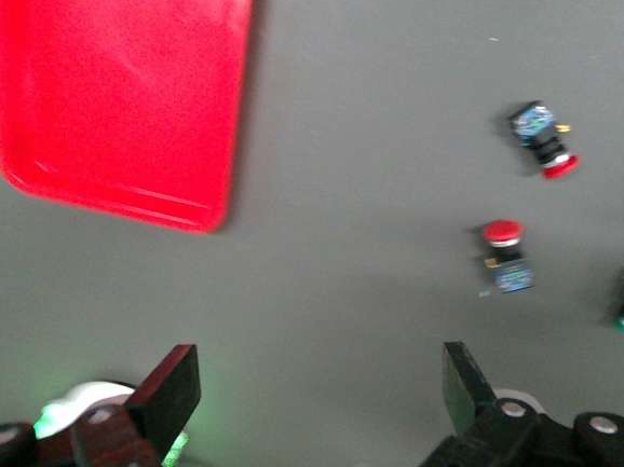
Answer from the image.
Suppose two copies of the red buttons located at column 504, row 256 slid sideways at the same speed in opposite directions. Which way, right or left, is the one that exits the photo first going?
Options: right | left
right
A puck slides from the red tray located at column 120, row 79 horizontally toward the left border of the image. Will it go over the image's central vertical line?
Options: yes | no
no
